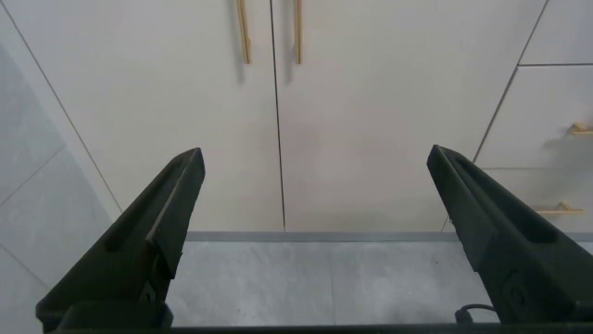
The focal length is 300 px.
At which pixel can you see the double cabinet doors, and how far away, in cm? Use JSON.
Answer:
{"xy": [277, 110], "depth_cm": 56.3}

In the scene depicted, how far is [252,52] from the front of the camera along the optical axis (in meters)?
0.491

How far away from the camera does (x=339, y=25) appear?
18.27 inches

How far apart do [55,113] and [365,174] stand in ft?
2.064

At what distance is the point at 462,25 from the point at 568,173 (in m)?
0.473

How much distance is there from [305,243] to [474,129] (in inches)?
20.86

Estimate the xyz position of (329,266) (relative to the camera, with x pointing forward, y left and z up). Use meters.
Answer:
(0.824, -0.091, -0.251)

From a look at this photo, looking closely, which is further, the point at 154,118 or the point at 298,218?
the point at 298,218

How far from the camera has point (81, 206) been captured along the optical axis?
649mm

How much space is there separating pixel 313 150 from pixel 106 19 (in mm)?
416

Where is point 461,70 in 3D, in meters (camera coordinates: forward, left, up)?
(0.508, -0.284, 0.178)

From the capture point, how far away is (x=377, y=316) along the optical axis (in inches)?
28.27

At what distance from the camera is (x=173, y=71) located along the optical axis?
1.677 feet

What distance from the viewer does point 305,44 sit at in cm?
48.2

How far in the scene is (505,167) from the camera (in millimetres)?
656

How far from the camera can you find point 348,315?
0.723m

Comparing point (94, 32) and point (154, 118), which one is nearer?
point (94, 32)
